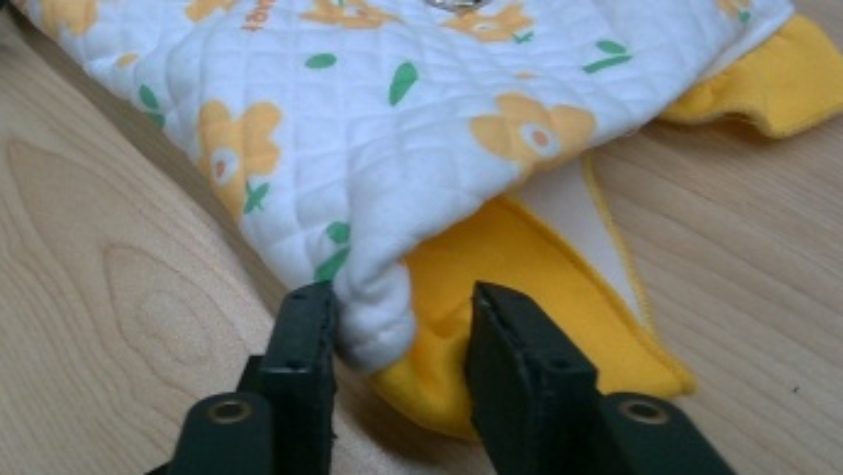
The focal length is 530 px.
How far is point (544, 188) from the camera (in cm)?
12.7
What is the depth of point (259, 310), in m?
0.13
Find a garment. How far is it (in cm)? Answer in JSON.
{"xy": [378, 120], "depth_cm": 9.9}
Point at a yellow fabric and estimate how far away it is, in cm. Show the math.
Pixel: (790, 84)
Edge pixels: (736, 63), (786, 135)
Size in pixels = √((786 − 736)² + (135 − 63)²) = 88 px
True size ≈ 2.5 cm
Depth = focal length × true size ÷ size in pixels = 530 × 2.5 ÷ 88 = 15.1 cm
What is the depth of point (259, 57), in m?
0.12
